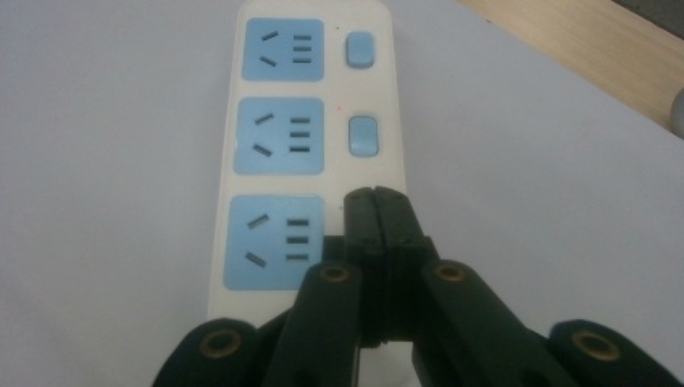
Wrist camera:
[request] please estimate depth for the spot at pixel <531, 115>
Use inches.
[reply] ~7.3in.
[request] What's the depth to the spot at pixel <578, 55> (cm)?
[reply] ~22.9cm.
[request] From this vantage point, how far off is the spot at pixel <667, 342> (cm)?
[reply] ~15.0cm.
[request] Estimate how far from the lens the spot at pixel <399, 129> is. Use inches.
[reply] ~5.7in.
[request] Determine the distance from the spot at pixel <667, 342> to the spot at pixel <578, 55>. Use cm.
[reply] ~17.5cm.
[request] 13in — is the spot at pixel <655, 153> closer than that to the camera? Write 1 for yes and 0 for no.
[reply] 1
